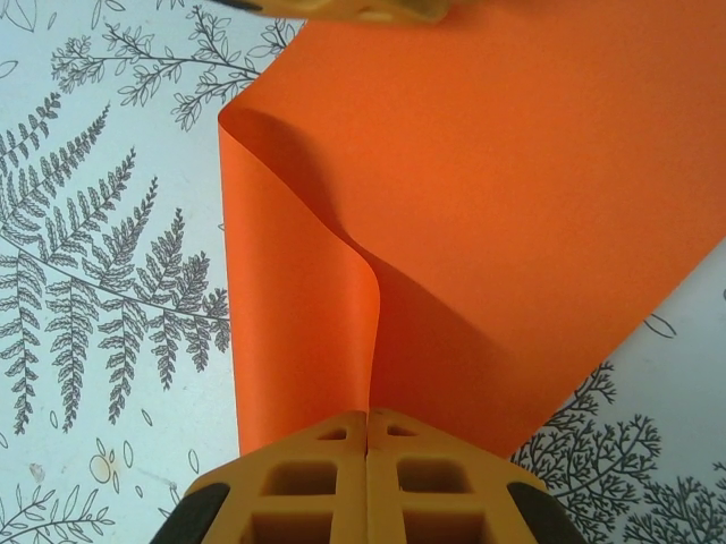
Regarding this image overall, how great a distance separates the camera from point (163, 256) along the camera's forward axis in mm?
122

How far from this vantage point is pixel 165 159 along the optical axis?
124 mm

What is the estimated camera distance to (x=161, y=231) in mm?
122

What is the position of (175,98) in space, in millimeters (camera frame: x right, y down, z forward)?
(-53, -49, 124)

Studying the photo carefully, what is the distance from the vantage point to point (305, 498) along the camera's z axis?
6.1 centimetres

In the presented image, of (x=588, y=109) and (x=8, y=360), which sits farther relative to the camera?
(x=8, y=360)

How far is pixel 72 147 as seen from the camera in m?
0.14

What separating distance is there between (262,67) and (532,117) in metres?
0.07

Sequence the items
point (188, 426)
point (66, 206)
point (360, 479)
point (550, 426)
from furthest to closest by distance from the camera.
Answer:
point (66, 206), point (188, 426), point (550, 426), point (360, 479)

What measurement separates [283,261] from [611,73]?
0.242ft

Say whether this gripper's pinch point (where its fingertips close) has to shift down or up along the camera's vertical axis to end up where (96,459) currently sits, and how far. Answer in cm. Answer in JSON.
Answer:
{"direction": "down", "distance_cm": 1.9}

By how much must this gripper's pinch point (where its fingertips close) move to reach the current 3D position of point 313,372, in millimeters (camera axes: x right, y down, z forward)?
(-11, -12, 3)

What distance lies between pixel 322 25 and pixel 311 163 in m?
0.03

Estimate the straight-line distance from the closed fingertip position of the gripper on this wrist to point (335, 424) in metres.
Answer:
0.01

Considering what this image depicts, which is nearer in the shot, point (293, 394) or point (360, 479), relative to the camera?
point (360, 479)

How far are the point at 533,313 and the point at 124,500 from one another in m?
0.12

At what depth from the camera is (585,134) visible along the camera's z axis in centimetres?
8.2

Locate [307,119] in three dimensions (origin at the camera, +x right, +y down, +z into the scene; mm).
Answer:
(-13, -35, 103)

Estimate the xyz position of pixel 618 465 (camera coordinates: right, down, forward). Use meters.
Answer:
(0.048, 0.037, 0.083)

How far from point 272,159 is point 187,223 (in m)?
0.03

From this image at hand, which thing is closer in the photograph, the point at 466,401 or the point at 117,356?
the point at 466,401

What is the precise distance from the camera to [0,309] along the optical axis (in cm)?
14.1

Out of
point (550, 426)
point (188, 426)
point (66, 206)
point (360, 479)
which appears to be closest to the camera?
point (360, 479)

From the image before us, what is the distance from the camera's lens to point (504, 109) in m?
0.09

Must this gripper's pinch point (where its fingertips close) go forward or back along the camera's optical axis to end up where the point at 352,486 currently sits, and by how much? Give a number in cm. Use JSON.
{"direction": "back", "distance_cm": 3.0}

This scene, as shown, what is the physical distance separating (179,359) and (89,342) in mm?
33

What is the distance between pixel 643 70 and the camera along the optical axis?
79 millimetres
